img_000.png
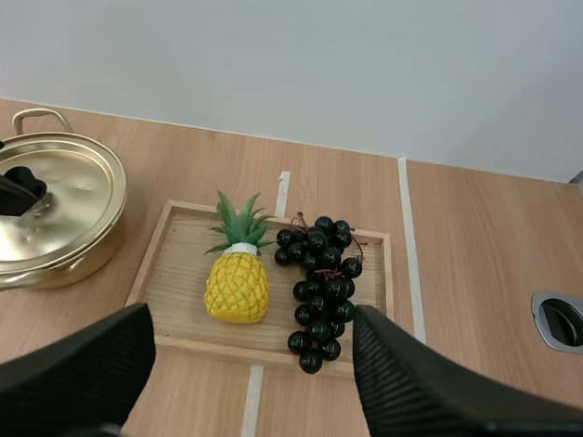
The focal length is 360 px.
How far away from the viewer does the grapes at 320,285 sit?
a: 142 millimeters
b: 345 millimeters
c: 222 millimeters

b: 345 millimeters

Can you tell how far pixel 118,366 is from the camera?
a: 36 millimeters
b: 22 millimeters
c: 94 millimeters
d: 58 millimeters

c: 94 millimeters

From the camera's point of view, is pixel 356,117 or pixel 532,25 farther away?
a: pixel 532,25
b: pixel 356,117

b: pixel 356,117

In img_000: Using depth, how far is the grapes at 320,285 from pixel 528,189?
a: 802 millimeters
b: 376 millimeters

b: 376 millimeters

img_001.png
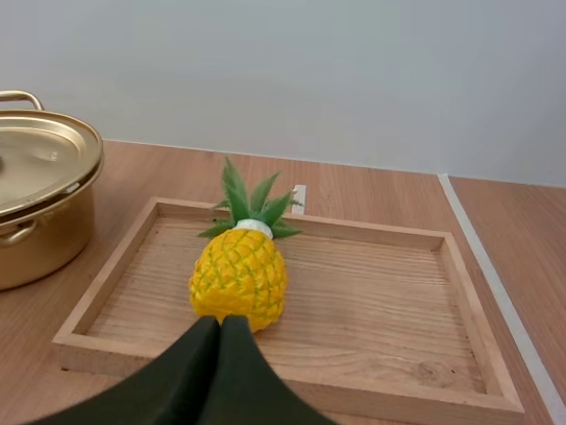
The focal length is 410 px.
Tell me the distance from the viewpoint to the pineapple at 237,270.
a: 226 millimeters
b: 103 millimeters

a: 226 millimeters

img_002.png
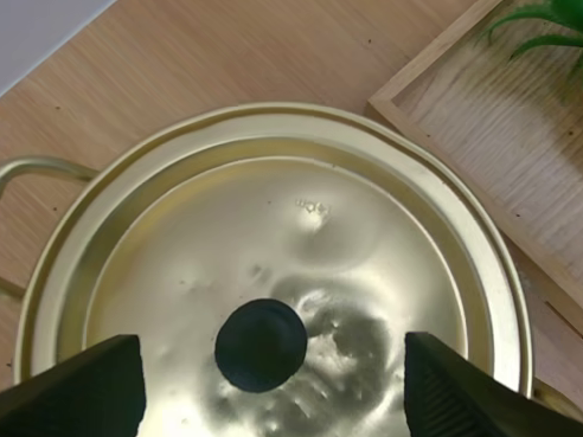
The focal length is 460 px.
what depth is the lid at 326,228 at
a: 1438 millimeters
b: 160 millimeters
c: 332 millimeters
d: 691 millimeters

b: 160 millimeters

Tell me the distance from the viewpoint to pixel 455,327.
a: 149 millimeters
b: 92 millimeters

a: 149 millimeters

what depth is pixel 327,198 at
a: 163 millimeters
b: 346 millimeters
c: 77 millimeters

a: 163 millimeters

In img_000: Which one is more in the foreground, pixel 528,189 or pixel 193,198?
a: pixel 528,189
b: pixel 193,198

b: pixel 193,198

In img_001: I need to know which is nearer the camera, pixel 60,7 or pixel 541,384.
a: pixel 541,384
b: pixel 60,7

a: pixel 541,384

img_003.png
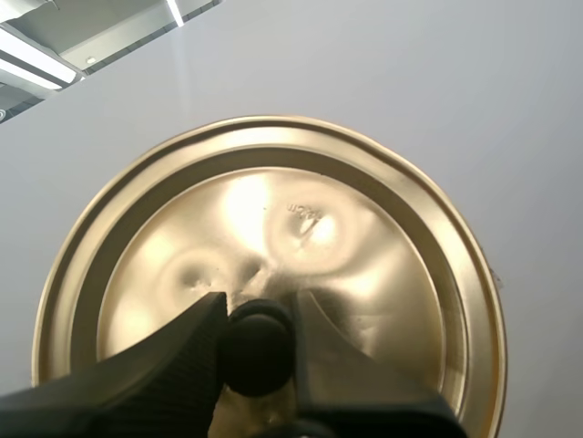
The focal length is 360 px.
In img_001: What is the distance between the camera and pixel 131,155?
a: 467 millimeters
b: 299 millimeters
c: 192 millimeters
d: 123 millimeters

a: 467 millimeters

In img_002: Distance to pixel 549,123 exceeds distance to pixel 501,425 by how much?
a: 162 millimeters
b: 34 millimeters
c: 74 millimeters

a: 162 millimeters

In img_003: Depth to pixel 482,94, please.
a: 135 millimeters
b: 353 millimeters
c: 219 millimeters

b: 353 millimeters

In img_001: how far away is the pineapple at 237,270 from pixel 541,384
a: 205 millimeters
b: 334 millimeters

a: 205 millimeters

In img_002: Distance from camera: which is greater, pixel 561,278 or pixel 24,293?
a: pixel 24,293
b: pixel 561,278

b: pixel 561,278

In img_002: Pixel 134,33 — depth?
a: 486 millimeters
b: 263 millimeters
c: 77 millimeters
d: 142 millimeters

b: 263 millimeters

